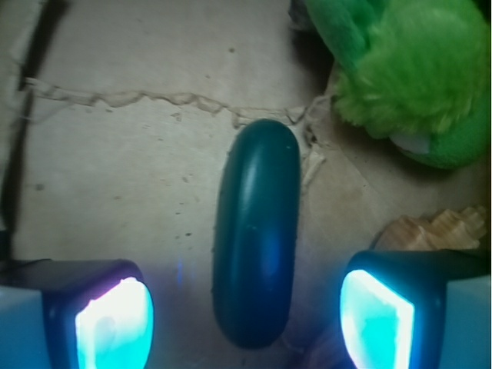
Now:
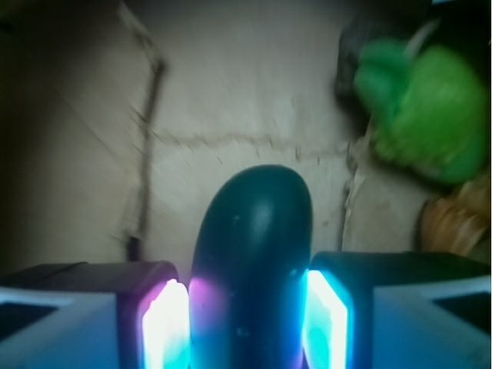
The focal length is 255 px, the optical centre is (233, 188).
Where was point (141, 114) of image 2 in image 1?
[24, 65]
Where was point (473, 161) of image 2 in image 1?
[479, 132]
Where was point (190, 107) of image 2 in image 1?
[90, 55]
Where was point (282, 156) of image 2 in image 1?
[214, 122]
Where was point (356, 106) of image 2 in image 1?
[318, 59]
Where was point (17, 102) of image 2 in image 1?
out of view
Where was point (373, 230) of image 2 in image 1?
[336, 228]
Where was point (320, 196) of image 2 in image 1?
hidden
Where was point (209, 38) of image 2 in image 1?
out of view
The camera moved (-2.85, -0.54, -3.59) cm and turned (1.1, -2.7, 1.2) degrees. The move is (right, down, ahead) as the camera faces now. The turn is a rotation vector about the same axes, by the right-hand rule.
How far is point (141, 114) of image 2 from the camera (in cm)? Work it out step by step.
Same point in image 1: (24, 65)
Lens distortion: too large to triangulate
Estimated depth ≈ 12.6 cm
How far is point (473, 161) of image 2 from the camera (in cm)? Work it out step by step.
Same point in image 1: (479, 132)
Lens distortion: too large to triangulate
Estimated depth ≈ 10.0 cm
